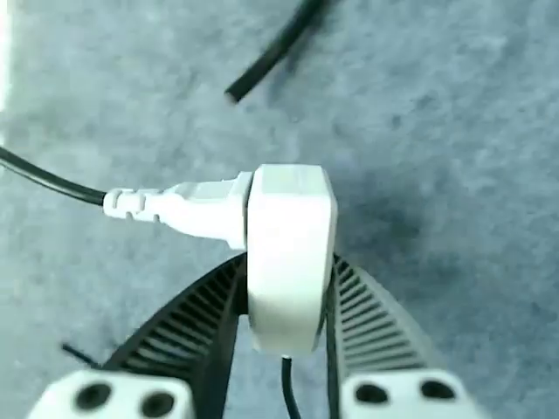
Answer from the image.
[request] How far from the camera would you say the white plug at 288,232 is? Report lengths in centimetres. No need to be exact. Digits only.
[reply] 10
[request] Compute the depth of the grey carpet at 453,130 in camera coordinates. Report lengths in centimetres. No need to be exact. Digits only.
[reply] 14
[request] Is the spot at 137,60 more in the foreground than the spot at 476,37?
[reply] No
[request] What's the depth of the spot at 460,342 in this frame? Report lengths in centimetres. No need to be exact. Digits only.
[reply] 16
